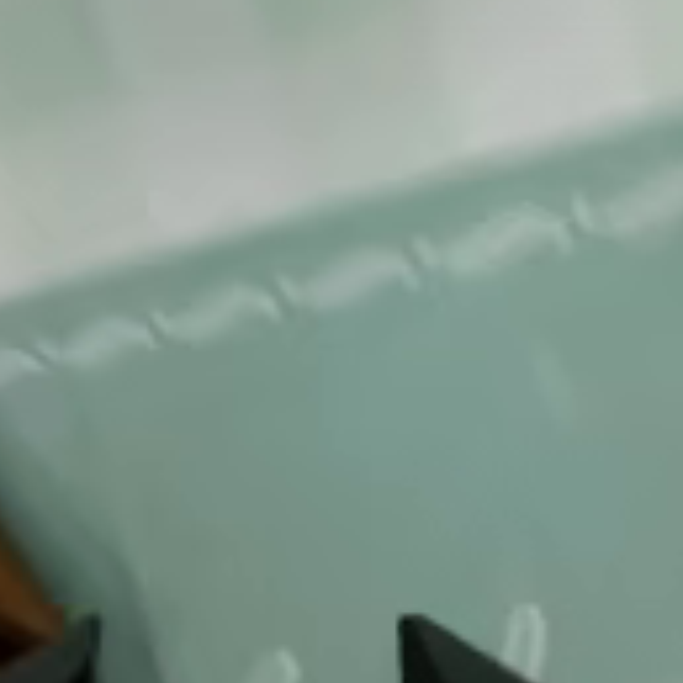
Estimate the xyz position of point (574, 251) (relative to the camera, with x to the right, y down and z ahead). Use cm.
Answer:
(5.2, -2.0, 27.8)

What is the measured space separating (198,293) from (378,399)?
54mm

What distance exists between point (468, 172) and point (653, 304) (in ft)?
0.167

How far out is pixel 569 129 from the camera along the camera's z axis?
27.5 centimetres

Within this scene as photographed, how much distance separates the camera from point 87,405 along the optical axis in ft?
1.061

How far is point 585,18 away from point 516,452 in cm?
9.8

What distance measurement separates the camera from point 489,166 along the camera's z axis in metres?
0.282

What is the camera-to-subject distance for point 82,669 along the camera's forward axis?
0.170m

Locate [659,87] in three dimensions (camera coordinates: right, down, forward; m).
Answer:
(0.067, -0.054, 0.269)

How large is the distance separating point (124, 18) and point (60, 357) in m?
0.090

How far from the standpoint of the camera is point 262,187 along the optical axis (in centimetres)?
29.9

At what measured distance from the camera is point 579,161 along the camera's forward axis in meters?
0.276

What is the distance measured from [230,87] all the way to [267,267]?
0.045m

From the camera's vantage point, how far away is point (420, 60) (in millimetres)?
284

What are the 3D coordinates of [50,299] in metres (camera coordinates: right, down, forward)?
(-0.078, -0.012, 0.323)

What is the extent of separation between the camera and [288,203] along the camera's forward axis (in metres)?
0.298

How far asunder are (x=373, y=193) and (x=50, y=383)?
0.105 metres

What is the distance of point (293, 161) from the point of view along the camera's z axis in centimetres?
29.6
